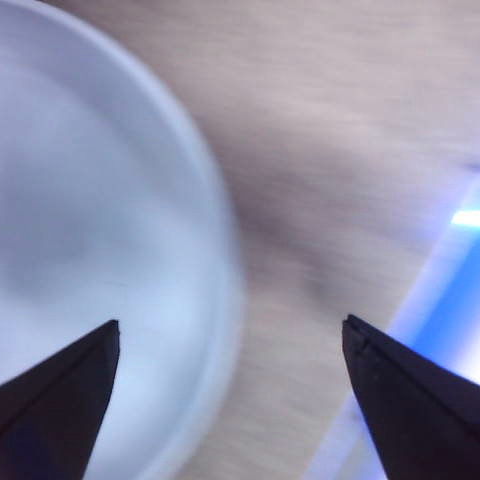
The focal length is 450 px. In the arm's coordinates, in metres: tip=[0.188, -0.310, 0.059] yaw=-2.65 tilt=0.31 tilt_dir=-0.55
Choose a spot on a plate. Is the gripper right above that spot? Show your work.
Plate: pixel (67, 204)
Where the gripper would land: (254, 308)
Error right in the image ≈ -0.070 m
Error up in the image ≈ 0.040 m
Image right, in the arm's axes = (cos(yaw), sin(yaw)) = (cos(-2.65), sin(-2.65)) = (-0.882, -0.472)
Image up, in the arm's axes = (-sin(yaw), cos(yaw)) = (0.472, -0.882)
Move = error right × image right + error up × image up = -0.070 × (-0.882, -0.472) + 0.040 × (0.472, -0.882) = (0.081, -0.002) m
Goal = tip + move = (0.188, -0.310) + (0.081, -0.002) = (0.269, -0.312) m
Distance to move = √(0.081² + (-0.002)²) = 0.081 m
Lined up (within 0.02 m)? 0.081 ≥ 0.02, so no
